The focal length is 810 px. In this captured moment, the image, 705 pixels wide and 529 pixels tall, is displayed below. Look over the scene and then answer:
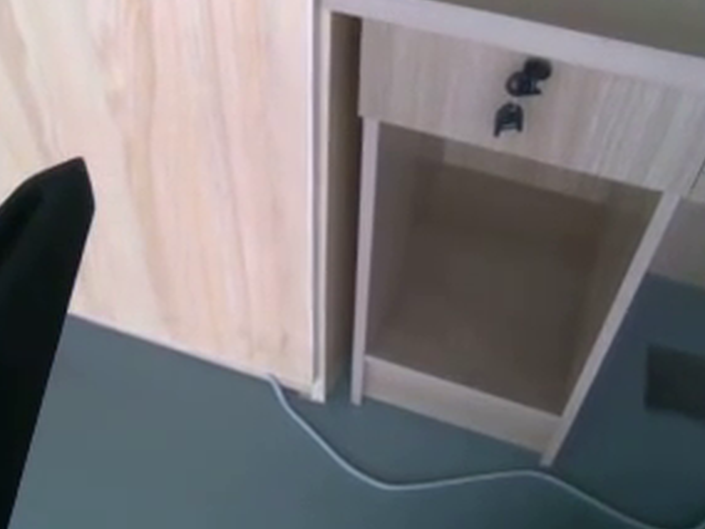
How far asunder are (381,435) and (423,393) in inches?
3.15

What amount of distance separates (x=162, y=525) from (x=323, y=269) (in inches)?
14.81

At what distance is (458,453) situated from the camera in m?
1.026

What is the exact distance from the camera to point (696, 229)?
1.105m

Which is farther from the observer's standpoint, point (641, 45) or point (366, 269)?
point (366, 269)

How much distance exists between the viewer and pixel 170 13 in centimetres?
63.7

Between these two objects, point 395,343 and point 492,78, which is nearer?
point 492,78

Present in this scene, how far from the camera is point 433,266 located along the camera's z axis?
41.49 inches

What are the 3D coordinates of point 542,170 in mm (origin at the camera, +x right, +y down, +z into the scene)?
(256, -129, 1117)

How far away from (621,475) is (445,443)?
0.699 ft

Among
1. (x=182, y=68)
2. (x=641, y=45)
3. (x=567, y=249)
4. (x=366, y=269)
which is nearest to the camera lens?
(x=641, y=45)

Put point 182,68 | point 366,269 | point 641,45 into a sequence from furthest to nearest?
point 366,269 → point 182,68 → point 641,45

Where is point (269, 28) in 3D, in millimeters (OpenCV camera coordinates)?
(-64, -182, 621)

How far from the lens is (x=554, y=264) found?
41.90 inches

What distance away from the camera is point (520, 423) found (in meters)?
0.985

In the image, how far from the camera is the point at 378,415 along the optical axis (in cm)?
104.9

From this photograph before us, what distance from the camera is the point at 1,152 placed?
83.6 cm

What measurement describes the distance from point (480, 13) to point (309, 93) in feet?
0.529

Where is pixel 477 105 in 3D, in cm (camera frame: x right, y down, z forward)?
(9.6, -12.2, 62.8)

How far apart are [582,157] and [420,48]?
154mm

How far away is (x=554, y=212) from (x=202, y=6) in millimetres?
636

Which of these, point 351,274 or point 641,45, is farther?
point 351,274

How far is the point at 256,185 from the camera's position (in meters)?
0.756
